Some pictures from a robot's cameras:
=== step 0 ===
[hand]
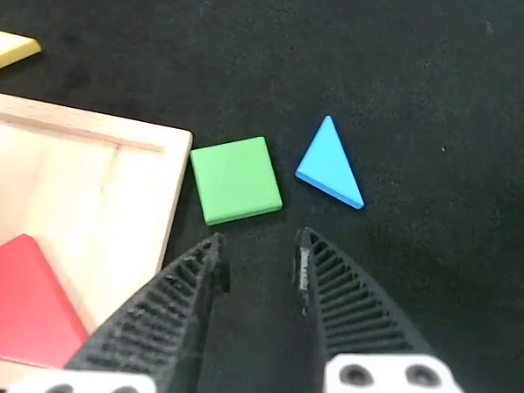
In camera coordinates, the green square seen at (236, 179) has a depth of 18 cm.
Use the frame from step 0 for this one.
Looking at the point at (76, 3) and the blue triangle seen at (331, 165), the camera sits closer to the blue triangle seen at (331, 165).
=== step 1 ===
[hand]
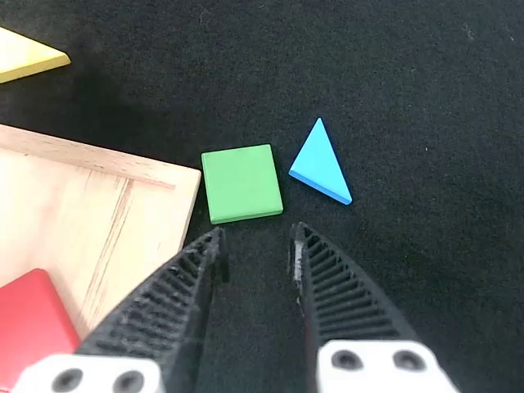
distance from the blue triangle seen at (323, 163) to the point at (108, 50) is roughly 14 cm
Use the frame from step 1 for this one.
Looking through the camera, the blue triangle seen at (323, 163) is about 19 cm away.
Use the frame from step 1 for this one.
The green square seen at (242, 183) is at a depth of 18 cm.
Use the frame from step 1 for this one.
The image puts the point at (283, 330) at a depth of 17 cm.
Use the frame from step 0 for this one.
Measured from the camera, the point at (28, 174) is 19 cm away.
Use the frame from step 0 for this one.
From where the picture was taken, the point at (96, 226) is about 18 cm away.
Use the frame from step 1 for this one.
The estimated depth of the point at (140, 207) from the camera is 18 cm.
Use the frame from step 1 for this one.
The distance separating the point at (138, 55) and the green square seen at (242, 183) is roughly 10 cm.
